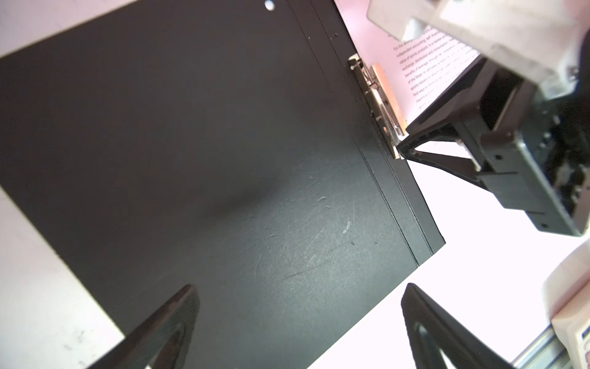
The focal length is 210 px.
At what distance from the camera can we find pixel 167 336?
7.4 centimetres

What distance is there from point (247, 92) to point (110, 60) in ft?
0.314

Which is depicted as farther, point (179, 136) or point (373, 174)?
point (373, 174)

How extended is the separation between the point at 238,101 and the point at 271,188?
0.072 m

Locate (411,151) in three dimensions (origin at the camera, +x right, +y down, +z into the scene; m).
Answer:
(0.103, -0.025, 0.185)

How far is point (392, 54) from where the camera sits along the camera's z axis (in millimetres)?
199

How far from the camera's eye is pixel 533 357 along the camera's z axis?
0.263m

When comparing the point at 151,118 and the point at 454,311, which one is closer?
the point at 151,118

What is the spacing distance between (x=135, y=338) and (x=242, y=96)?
15.1 centimetres

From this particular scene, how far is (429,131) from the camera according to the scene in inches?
6.34

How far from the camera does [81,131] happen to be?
143mm

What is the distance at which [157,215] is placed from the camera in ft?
0.511

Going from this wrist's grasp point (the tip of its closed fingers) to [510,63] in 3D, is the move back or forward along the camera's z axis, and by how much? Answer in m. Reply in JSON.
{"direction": "back", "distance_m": 0.021}

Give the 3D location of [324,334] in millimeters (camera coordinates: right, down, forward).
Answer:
(26, 133, 192)

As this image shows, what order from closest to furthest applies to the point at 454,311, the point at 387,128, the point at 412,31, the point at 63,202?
the point at 412,31, the point at 63,202, the point at 387,128, the point at 454,311

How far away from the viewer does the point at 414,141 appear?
17.9cm

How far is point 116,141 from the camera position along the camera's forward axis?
0.485 feet

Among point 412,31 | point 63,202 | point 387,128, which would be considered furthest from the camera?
point 387,128

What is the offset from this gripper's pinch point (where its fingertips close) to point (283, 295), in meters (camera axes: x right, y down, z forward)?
(-0.010, 0.042, 0.087)

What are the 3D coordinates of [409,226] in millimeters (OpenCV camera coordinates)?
(115, 43, 210)

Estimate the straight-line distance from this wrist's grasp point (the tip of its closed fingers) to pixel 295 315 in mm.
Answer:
110

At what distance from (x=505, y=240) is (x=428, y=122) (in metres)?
0.202

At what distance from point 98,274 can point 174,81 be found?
5.63 inches

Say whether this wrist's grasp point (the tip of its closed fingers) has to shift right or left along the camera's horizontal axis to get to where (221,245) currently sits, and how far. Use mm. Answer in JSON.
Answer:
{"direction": "left", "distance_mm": 60}

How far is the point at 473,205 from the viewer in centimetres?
23.0

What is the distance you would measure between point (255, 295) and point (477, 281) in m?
0.252
